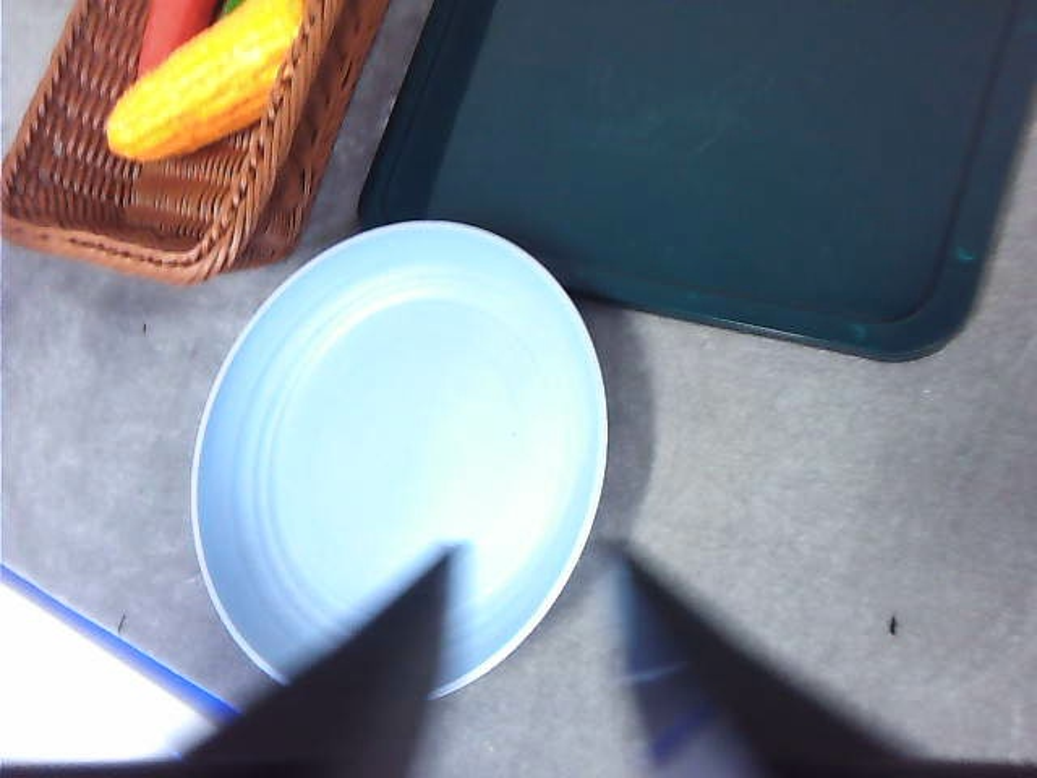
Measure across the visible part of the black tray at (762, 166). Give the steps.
Actual size ≈ 26.3 cm
Opposite edges: (370, 179), (1005, 179)
Size in the image = 1005 - 370 = 635 px
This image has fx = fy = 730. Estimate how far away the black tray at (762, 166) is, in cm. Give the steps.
Depth = focal length · actual size / size in the image = 730 · 26.3 / 635 = 30.2 cm
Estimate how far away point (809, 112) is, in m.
0.278
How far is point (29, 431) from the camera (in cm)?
42.6
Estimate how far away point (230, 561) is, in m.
0.307
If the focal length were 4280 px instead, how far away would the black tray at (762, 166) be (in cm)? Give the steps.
Depth = focal length · actual size / size in the image = 4280 · 26.3 / 635 = 177.3 cm
